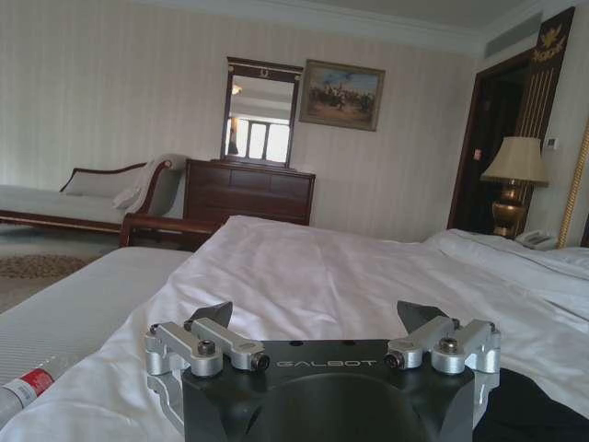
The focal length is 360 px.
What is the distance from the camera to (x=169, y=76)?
3.538 m

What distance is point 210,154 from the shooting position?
367.5 cm

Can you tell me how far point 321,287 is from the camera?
0.907 meters

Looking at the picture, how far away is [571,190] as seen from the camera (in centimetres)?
236.4

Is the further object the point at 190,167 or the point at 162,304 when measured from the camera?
the point at 190,167

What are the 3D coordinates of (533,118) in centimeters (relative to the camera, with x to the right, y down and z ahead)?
(182.8, -83.1, 277.4)

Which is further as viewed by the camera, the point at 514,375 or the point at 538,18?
the point at 538,18

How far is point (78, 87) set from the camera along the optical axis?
3.497 metres

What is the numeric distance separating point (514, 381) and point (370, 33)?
3.739 metres

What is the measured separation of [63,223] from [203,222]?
183.2cm

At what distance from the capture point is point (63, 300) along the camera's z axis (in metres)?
1.060

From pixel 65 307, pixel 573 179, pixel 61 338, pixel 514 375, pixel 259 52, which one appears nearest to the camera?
pixel 514 375

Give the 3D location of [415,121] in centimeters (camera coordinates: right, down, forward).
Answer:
(124.3, -109.3, 376.6)

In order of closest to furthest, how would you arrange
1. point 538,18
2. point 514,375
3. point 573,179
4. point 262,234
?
point 514,375 → point 262,234 → point 573,179 → point 538,18

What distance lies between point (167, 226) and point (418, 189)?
287.3cm

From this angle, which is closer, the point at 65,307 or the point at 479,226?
the point at 65,307

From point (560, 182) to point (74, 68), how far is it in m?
4.251

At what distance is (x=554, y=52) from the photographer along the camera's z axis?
8.634 ft

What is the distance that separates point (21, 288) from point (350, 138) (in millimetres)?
3001

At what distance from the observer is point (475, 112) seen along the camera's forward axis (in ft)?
11.918

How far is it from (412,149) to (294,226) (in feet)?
8.361

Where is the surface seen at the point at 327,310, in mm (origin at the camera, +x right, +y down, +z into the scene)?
(65, 177, 759)

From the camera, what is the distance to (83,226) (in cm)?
298.0
